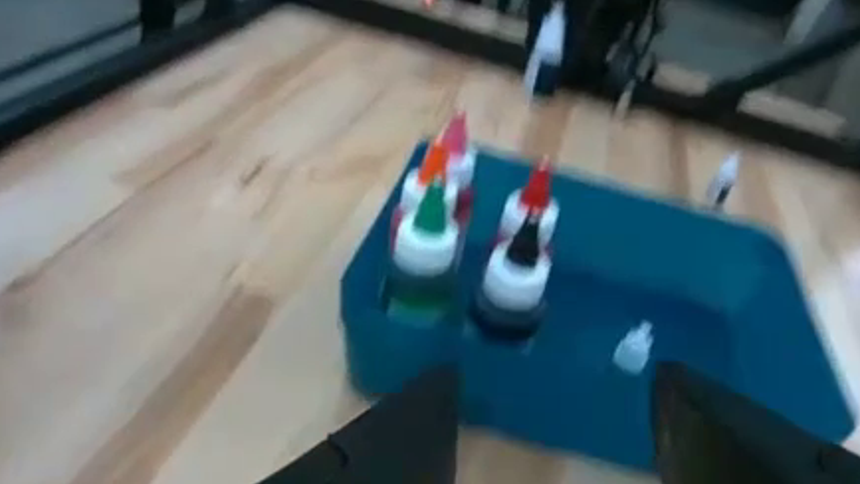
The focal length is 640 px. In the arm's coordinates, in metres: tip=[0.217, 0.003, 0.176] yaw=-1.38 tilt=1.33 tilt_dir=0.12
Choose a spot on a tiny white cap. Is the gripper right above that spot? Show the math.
Tiny white cap: pixel (631, 354)
Where the gripper would land: below the image
Error right in the image ~ 0.096 m
Error up in the image ~ 0.188 m
Image right, in the arm's axes = (cos(yaw), sin(yaw)) = (cos(-1.38), sin(-1.38)) = (0.190, -0.982)
Image up, in the arm's axes = (-sin(yaw), cos(yaw)) = (0.982, 0.190)
Move = error right * image right + error up * image up = 0.096 * (0.190, -0.982) + 0.188 * (0.982, 0.190) = (0.203, -0.059) m
New position = tip + move = (0.217, 0.003) + (0.203, -0.059) = (0.420, -0.056) m
Distance to move = sqrt(0.203**2 + (-0.059)**2) = 0.211 m
Lined up (within 0.02 m)? 0.211 >= 0.02, so no
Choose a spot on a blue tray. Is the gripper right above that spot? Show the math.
Blue tray: pixel (702, 280)
Where the gripper would land: below the image
Error right in the image ~ 0.176 m
Error up in the image ~ 0.303 m
Image right, in the arm's axes = (cos(yaw), sin(yaw)) = (cos(-1.38), sin(-1.38)) = (0.190, -0.982)
Image up, in the arm's axes = (-sin(yaw), cos(yaw)) = (0.982, 0.190)
Move = error right * image right + error up * image up = 0.176 * (0.190, -0.982) + 0.303 * (0.982, 0.190) = (0.331, -0.115) m
New position = tip + move = (0.217, 0.003) + (0.331, -0.115) = (0.548, -0.112) m
Distance to move = sqrt(0.331**2 + (-0.115)**2) = 0.350 m
Lined up (within 0.02 m)? 0.350 >= 0.02, so no
